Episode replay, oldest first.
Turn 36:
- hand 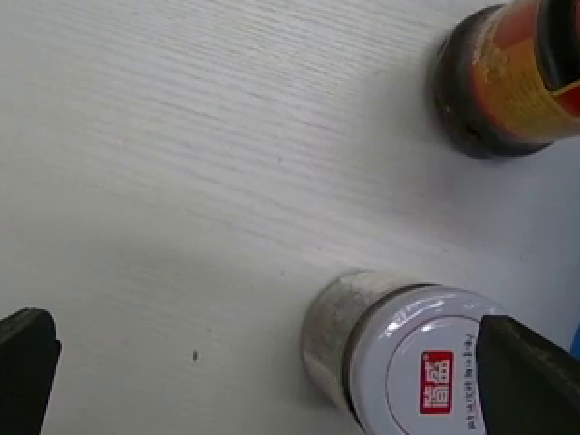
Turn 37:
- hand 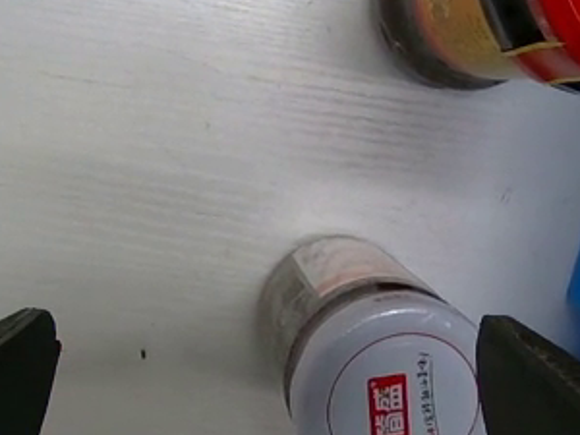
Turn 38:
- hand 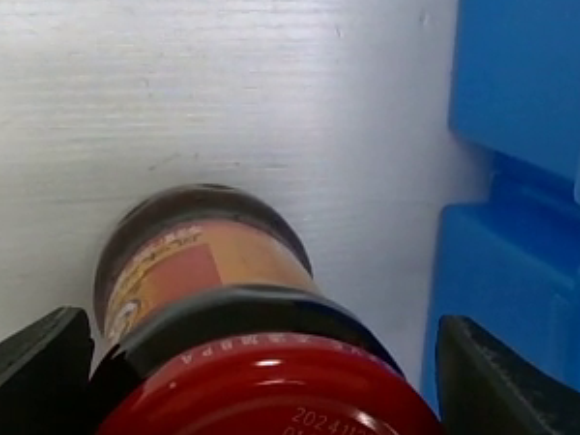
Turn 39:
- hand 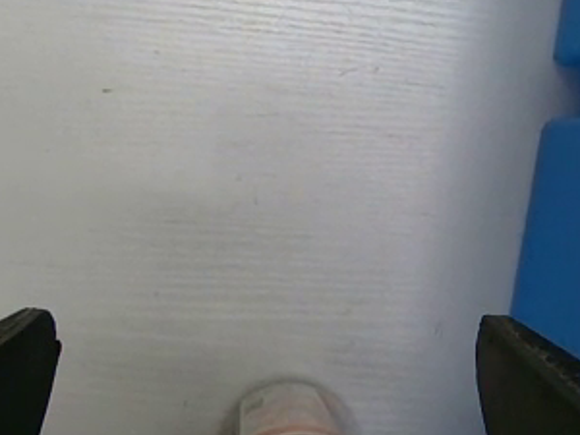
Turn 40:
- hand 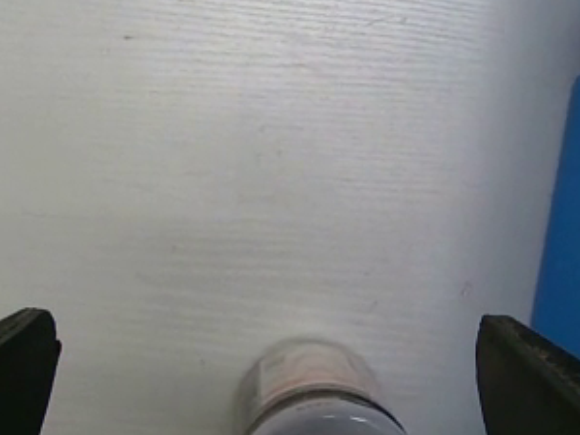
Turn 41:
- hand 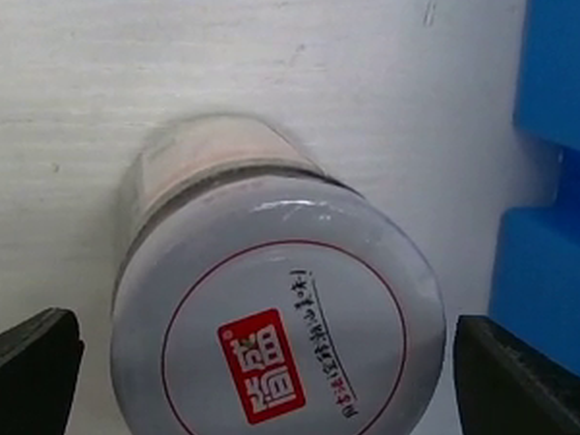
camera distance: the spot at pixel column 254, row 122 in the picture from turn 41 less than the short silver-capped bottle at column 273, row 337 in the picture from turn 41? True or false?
False
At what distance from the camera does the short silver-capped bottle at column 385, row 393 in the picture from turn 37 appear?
About 21 cm from the camera.
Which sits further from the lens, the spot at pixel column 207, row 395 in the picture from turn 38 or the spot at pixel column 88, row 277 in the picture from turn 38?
The spot at pixel column 88, row 277 in the picture from turn 38 is the more distant one.
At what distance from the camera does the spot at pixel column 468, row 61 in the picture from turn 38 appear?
I'd estimate 23 cm.
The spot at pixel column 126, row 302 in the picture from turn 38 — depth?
The spot at pixel column 126, row 302 in the picture from turn 38 sits about 17 cm away.
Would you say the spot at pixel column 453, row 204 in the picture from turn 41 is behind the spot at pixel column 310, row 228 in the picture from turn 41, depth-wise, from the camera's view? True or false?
True
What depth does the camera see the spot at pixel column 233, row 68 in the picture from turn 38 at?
23 cm.
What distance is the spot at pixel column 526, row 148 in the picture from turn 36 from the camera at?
Looks like 31 cm.
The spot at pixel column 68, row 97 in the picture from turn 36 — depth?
About 32 cm from the camera.
